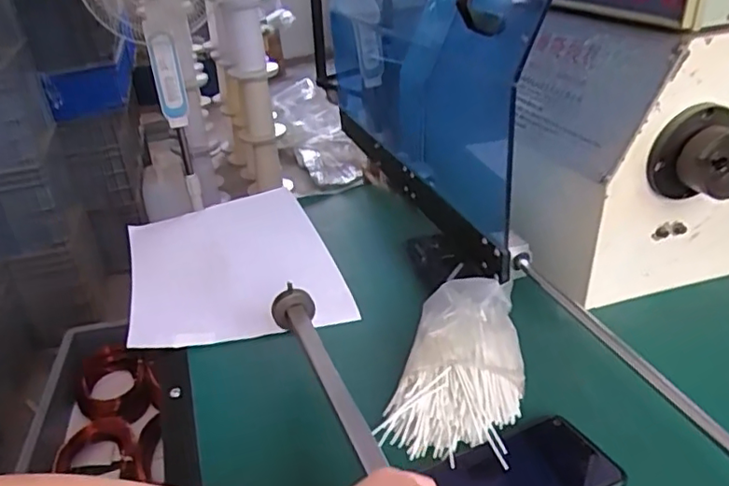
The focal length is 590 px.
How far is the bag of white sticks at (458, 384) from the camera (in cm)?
53.5
